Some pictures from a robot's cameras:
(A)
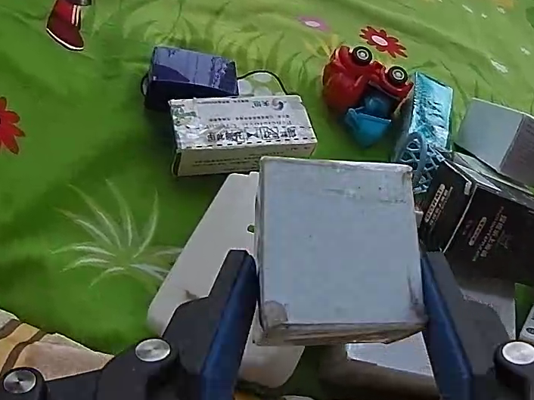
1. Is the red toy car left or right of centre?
right
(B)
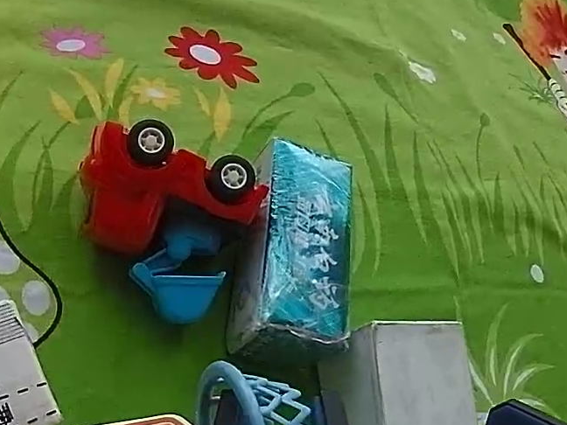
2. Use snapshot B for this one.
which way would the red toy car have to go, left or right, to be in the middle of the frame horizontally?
right
